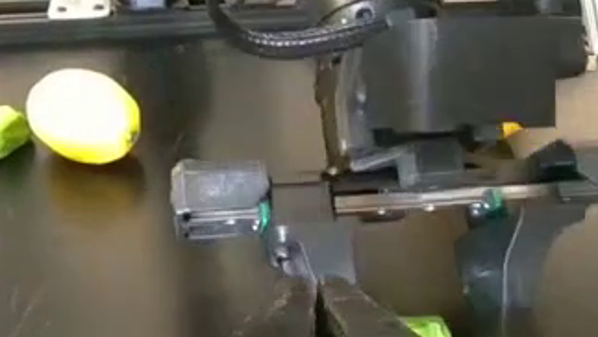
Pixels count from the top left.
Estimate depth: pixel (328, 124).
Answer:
About 9.1 in from the camera.
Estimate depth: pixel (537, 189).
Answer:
About 9.3 in from the camera.
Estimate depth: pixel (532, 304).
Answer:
About 10.8 in from the camera.
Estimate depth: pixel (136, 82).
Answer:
About 17.2 in from the camera.
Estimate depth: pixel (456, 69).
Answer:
About 7.1 in from the camera.
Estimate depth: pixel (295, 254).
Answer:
About 8.4 in from the camera.
